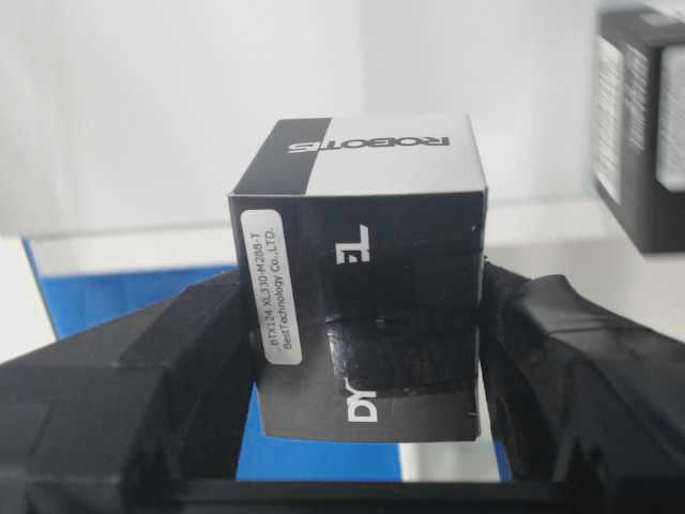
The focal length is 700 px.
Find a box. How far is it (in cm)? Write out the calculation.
Location: (358, 214)
Edge pixels: (241, 278), (481, 278)
Span in pixels = 481 - 241 = 240 px
True span ≈ 4.7 cm
Distance from the camera = focal length · true span / span in pixels = 700 · 4.7 / 240 = 13.7 cm
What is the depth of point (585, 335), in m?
0.097
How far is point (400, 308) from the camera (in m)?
0.138
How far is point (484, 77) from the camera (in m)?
0.225
